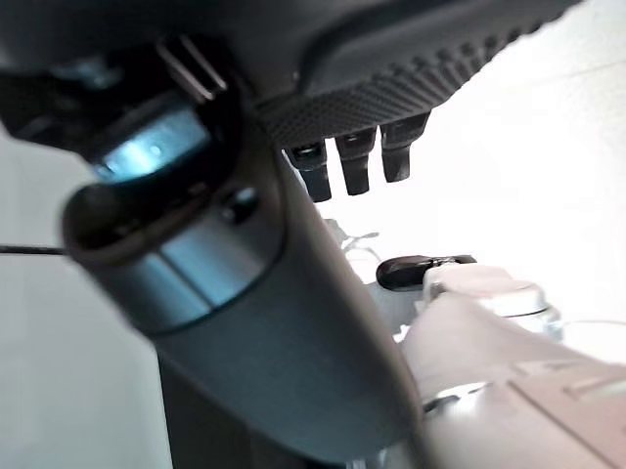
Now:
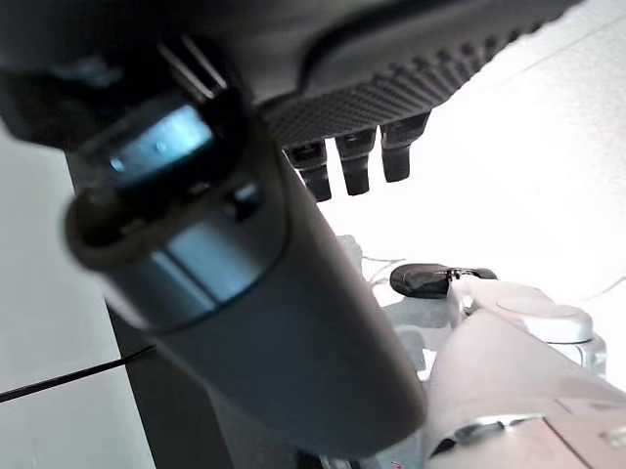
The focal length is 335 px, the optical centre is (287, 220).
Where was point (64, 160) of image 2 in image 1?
hidden
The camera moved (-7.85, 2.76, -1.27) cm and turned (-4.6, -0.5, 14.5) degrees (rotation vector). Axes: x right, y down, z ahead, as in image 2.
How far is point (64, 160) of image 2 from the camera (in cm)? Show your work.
Match in image 1: hidden, so can't triangulate
Depth by eye ~ 60.4 cm
